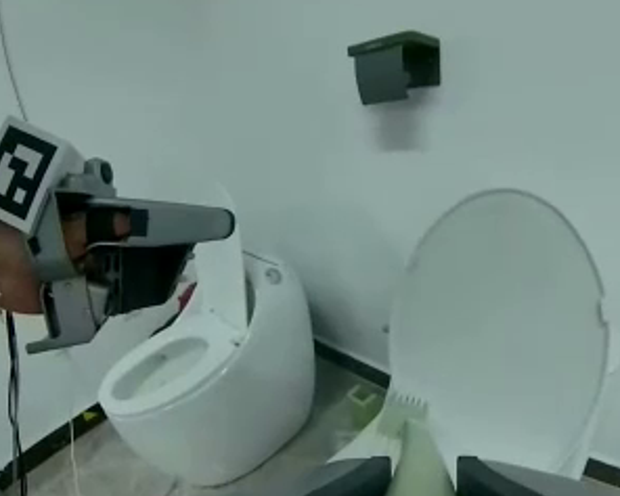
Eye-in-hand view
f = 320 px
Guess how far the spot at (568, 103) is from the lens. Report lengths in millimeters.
About 421 millimetres
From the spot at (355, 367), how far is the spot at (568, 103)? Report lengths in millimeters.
About 1105 millimetres
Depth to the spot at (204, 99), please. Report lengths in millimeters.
About 1520 millimetres
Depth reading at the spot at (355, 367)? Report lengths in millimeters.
About 1189 millimetres
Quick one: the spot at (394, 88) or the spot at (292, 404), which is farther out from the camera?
The spot at (292, 404)
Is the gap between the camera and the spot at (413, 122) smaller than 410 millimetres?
No
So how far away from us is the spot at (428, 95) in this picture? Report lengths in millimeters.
About 650 millimetres
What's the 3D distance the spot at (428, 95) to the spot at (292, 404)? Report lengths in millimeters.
About 933 millimetres
